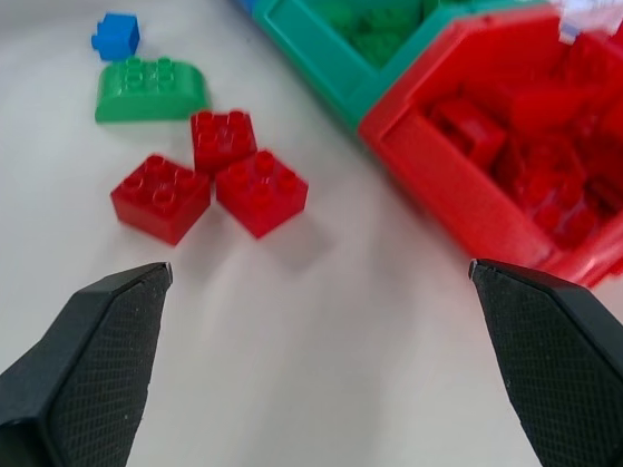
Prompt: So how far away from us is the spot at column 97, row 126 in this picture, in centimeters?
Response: 23.6 centimeters.

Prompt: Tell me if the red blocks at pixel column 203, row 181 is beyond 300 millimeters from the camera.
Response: No.

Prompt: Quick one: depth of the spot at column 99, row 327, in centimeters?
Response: 6.8 centimeters.

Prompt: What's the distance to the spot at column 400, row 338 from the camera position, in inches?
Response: 7.2 inches.

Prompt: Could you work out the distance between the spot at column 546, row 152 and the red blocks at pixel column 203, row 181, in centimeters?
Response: 15.9 centimeters.

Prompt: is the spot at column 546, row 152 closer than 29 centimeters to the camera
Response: Yes.

